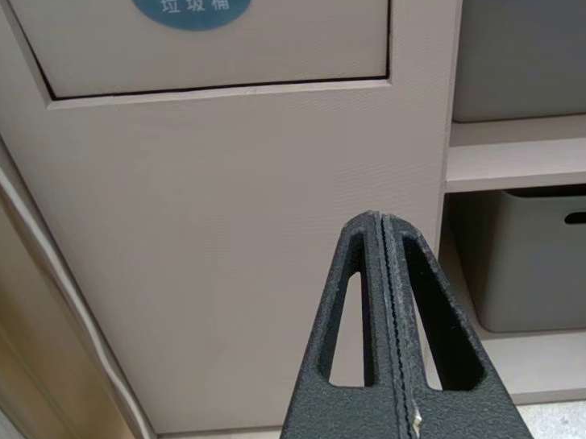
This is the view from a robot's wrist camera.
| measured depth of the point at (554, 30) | 0.57 m |
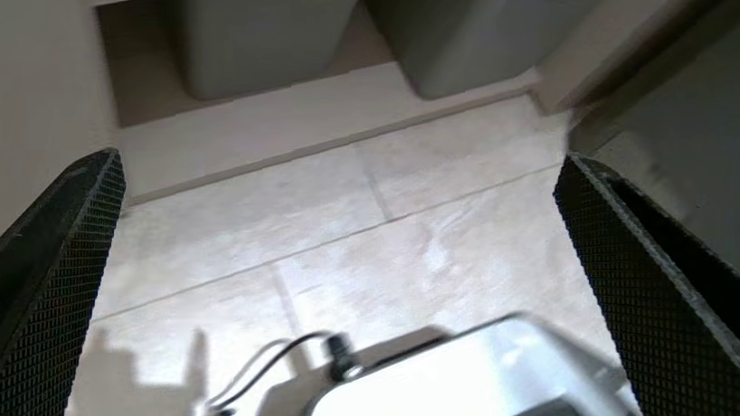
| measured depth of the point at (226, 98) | 0.92 m |
